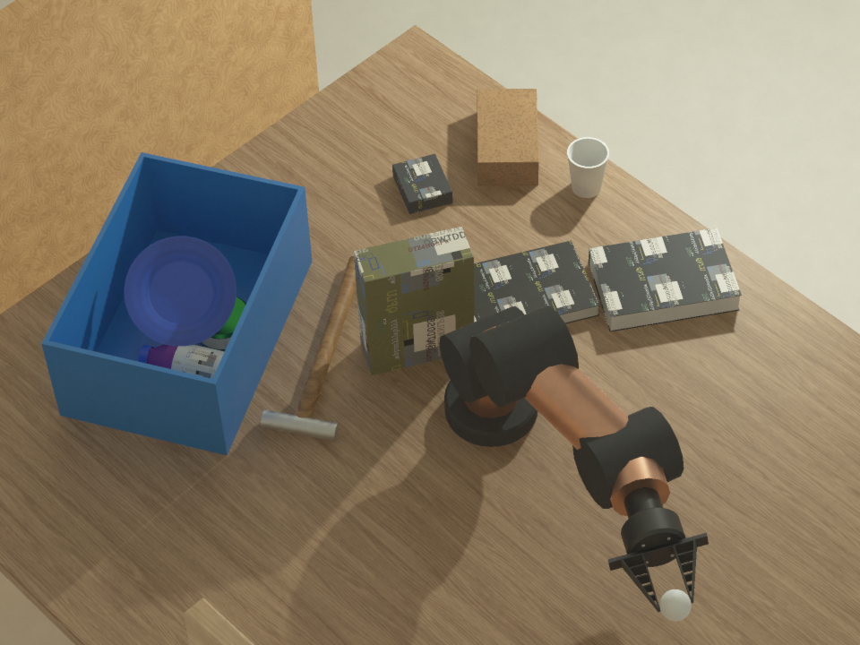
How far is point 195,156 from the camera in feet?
13.059

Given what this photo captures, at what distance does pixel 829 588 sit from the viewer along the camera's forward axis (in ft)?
9.891

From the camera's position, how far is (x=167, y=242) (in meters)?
3.248

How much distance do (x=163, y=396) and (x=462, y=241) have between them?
0.475 m

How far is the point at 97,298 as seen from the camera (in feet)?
10.666

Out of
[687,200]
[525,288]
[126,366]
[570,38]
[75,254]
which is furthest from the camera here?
[570,38]

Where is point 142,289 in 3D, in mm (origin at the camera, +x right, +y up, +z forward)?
(-421, 48, 3242)

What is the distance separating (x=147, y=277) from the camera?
3.246 meters

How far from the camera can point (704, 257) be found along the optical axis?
3.341 meters

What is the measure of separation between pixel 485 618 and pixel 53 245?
1.226 meters

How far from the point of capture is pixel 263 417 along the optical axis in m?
3.186

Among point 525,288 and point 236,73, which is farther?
point 236,73

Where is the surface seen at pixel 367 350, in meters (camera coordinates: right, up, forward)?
(-0.091, -0.041, 3.232)

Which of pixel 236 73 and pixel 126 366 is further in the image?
pixel 236 73

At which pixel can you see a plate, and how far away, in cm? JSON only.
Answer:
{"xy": [180, 291], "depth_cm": 324.8}

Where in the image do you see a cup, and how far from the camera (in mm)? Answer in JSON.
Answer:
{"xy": [587, 166], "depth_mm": 3479}

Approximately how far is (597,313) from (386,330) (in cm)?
34.4

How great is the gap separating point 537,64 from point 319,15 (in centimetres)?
47.8

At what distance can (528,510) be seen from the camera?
3.106 metres
